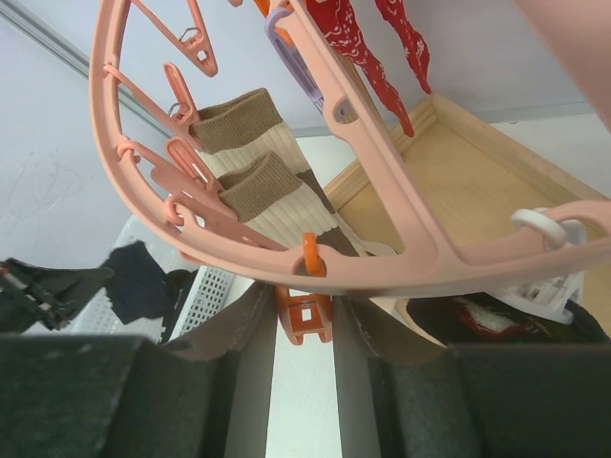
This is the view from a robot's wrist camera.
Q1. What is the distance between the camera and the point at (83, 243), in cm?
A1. 77.2

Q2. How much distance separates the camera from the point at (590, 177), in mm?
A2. 437

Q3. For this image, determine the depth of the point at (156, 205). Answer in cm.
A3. 14.6

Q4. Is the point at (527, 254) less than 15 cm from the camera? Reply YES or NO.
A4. YES.

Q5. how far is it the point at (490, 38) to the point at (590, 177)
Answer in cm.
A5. 20.4

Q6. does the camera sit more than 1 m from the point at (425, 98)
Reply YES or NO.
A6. NO.

